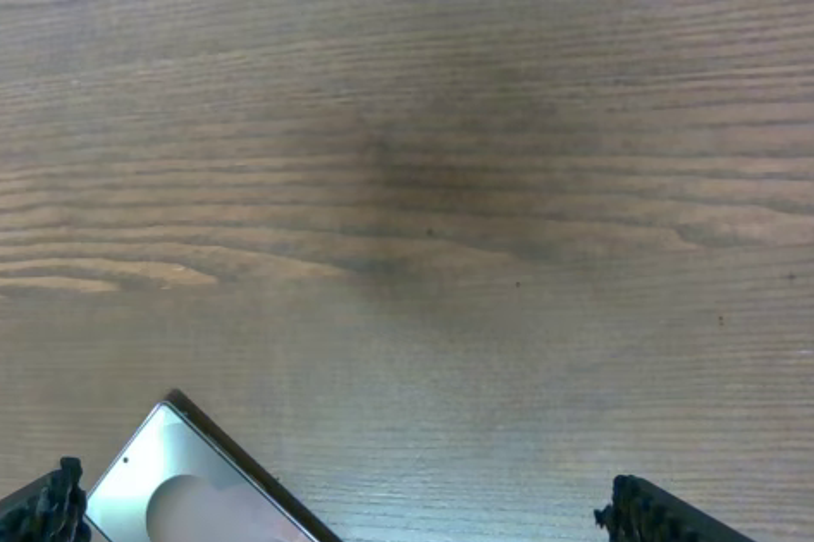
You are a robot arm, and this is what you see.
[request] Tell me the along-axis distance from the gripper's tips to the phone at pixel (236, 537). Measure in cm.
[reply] about 13.1 cm
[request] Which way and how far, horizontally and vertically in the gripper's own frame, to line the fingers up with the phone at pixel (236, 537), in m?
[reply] 0.062 m left, 0.154 m down
